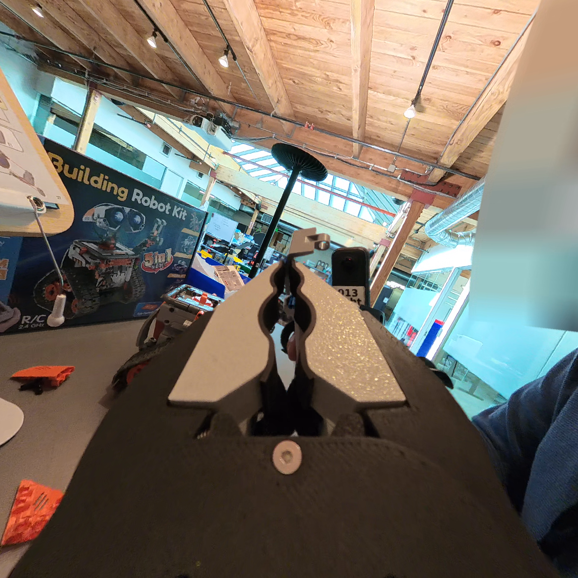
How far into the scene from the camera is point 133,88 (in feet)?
14.77

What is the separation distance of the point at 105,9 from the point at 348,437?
5360mm

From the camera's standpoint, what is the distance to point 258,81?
3.49 meters

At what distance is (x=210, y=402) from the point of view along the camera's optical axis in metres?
0.06

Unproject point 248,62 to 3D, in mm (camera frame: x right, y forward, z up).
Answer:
(-538, 3247, 3034)

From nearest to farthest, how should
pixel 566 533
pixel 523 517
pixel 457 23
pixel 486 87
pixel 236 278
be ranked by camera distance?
pixel 566 533, pixel 523 517, pixel 236 278, pixel 457 23, pixel 486 87

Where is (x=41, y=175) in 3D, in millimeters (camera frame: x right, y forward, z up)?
(-213, 209, 98)

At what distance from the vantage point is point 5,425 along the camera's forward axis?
193 mm

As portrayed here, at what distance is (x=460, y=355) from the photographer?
3.50 metres

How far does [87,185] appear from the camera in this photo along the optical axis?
0.29 meters

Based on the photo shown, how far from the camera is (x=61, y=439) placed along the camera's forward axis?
20.3cm

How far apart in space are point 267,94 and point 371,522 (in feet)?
13.96

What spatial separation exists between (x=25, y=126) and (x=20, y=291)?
0.568 ft

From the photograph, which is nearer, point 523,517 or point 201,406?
point 201,406

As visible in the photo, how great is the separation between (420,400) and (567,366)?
0.38 meters

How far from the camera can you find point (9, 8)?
11.669 feet

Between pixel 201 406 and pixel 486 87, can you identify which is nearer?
pixel 201 406
